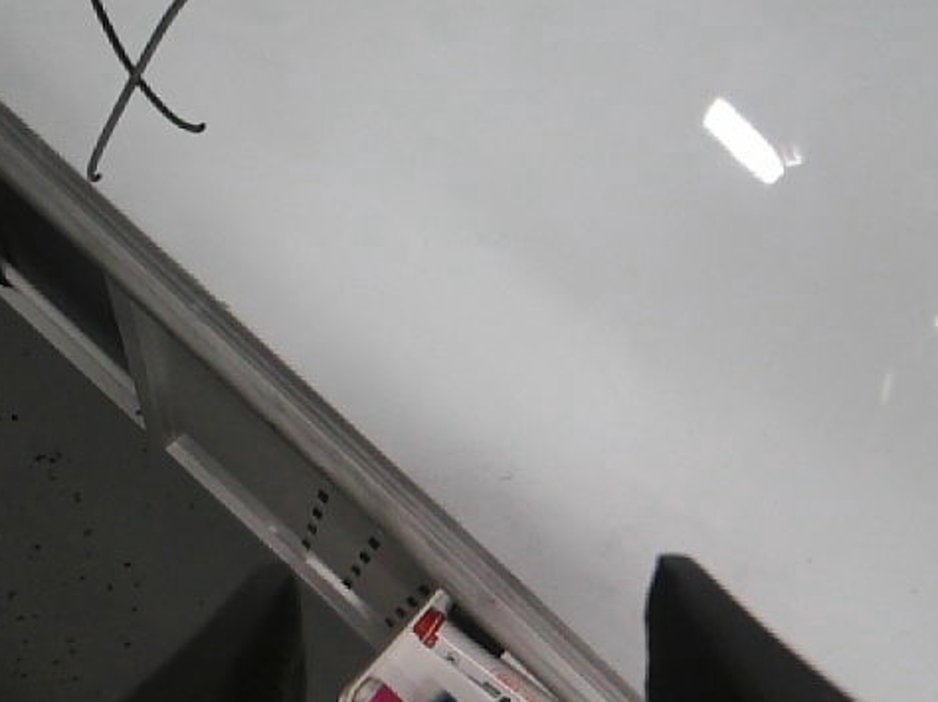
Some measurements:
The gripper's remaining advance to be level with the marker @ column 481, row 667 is 26.3 cm.
